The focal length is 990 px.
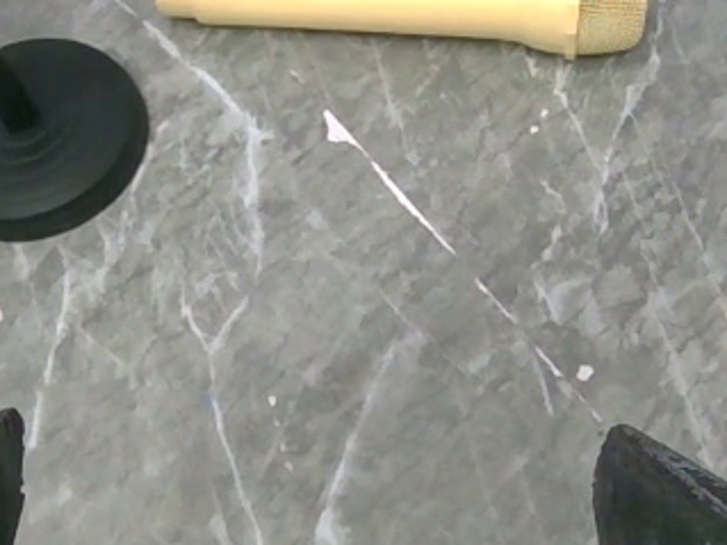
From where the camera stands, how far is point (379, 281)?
42.8 cm

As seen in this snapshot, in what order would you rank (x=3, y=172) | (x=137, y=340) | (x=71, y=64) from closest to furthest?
(x=137, y=340), (x=3, y=172), (x=71, y=64)

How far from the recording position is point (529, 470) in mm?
383

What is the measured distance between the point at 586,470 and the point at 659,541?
27.2 cm

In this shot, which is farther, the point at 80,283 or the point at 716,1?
the point at 716,1

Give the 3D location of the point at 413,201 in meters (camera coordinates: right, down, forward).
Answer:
(0.022, -0.031, 0.446)

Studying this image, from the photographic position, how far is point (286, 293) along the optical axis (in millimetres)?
430

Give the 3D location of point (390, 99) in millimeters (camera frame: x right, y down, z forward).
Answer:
(13, -82, 474)

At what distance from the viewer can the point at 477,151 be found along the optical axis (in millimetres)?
456

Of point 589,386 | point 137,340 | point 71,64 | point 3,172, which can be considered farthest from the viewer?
point 71,64

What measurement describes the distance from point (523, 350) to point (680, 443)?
0.072 metres

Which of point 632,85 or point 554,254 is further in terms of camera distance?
point 632,85

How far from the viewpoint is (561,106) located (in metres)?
0.464

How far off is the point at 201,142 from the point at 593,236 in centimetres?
18.7

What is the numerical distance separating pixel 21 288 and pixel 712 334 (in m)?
0.300

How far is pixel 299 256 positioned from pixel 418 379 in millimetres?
79

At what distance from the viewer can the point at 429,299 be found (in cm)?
42.2

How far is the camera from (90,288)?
439 mm

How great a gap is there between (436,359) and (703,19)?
0.218 metres

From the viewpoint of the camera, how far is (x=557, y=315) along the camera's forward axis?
0.414 metres

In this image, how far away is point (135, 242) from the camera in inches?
17.63

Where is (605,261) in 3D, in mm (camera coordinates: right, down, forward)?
(103, -4, 424)

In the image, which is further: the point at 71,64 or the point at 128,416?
the point at 71,64
